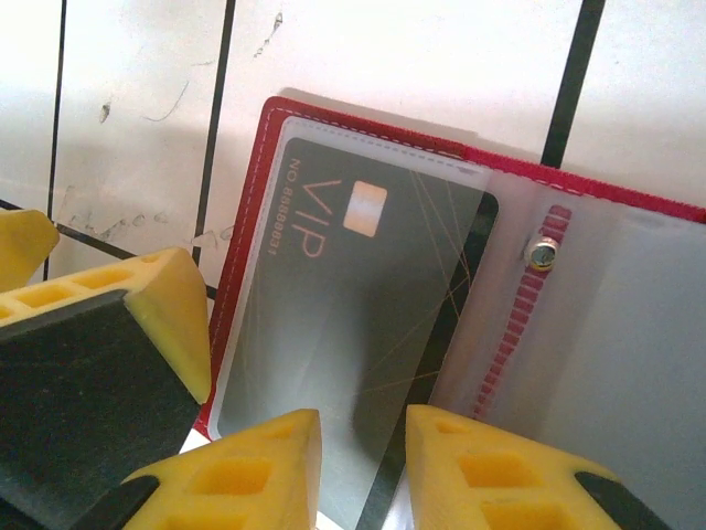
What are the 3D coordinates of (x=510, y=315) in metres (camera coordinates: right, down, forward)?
(0.031, 0.009, 0.086)

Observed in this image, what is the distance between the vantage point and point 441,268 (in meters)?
0.09

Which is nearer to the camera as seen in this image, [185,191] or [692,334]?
[692,334]

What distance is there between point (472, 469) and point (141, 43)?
168 millimetres

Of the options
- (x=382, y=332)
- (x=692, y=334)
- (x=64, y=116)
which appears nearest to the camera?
(x=692, y=334)

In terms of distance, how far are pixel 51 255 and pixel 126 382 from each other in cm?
14.4

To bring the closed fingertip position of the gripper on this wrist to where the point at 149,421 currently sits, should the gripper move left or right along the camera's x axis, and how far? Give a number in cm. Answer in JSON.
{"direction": "left", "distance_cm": 4.5}

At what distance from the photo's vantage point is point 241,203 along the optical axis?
0.12 m

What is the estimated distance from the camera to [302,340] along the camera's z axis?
0.11m

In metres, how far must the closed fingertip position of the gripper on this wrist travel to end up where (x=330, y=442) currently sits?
0.02

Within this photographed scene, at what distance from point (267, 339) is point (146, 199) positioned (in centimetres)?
7.9

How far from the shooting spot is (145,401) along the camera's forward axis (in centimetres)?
9.1

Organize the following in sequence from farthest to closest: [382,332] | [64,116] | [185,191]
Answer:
[64,116] > [185,191] > [382,332]

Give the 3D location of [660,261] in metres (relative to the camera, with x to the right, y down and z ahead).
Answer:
(0.053, -0.001, 0.074)

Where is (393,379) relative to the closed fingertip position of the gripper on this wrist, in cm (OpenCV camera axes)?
(0.7, -1.0, 0.4)

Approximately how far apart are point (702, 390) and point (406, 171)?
66 mm

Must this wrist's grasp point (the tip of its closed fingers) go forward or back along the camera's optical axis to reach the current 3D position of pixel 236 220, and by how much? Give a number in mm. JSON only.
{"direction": "forward", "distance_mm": 30}

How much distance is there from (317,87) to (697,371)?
0.338 ft

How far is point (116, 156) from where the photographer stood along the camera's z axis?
16.4cm

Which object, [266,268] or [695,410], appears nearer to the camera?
[695,410]

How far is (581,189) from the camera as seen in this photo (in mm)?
82

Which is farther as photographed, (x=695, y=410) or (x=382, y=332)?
(x=382, y=332)

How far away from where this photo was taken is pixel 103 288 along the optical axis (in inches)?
3.50

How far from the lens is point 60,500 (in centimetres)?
7.9

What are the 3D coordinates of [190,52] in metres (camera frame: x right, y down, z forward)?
(-0.053, -0.070, 0.140)

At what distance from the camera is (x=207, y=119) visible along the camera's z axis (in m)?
0.14
